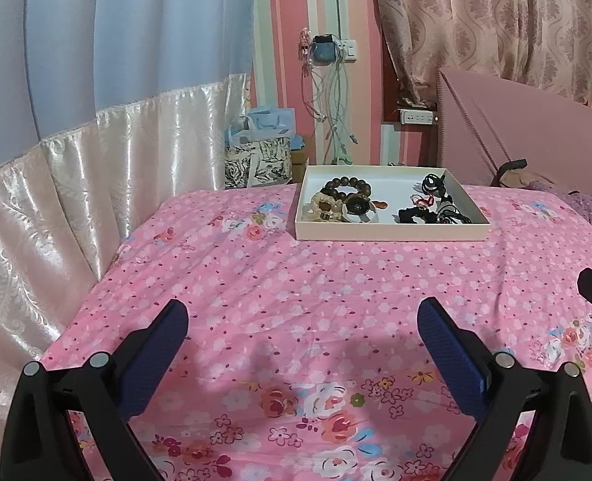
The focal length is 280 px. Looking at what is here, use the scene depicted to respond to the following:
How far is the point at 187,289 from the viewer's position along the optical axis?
35.2cm

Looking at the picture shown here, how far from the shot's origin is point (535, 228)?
1.305 feet

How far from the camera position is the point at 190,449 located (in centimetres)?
18.8

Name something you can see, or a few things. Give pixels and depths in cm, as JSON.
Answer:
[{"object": "white tray", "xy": [392, 233], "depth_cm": 42.0}]

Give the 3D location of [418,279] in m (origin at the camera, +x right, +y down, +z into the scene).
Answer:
(0.165, 0.055, 0.353)

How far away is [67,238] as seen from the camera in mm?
302

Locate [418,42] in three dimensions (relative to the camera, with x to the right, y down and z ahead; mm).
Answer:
(502, -803, 858)

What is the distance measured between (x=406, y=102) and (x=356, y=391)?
3.802 feet

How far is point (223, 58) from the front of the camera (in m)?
0.57

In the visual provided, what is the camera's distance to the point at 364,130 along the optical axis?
3.703ft

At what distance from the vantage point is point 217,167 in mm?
678

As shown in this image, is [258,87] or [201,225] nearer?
[201,225]

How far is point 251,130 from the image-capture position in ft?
3.52

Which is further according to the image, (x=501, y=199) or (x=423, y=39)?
(x=423, y=39)

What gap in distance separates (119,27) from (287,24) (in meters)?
0.81

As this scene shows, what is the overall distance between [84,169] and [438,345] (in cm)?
45.4

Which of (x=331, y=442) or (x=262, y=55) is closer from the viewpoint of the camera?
(x=331, y=442)

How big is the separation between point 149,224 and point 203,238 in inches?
5.63
